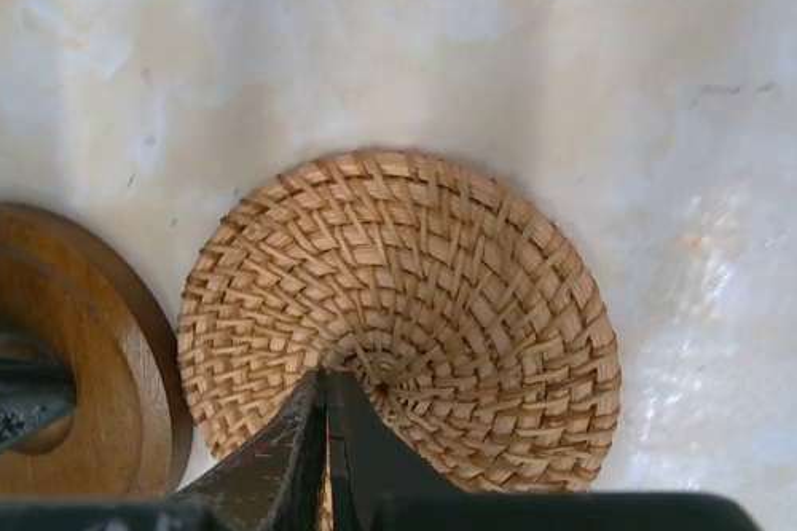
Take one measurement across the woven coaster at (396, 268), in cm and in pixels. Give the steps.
Real size ≈ 10.1 cm
Opposite edges: (186, 288), (616, 344)
Size in the image = sqrt((616 - 186)^2 + (344 - 288)^2) = 434 px
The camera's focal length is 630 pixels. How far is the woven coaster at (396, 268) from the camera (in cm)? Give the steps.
Depth = focal length * real size / size in the image = 630 * 10.1 / 434 = 14.7 cm
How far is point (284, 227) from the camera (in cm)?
14.5
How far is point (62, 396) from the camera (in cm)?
16.8
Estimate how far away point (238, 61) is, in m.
0.142
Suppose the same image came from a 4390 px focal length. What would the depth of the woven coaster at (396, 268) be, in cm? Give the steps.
Depth = focal length * real size / size in the image = 4390 * 10.1 / 434 = 102.2 cm
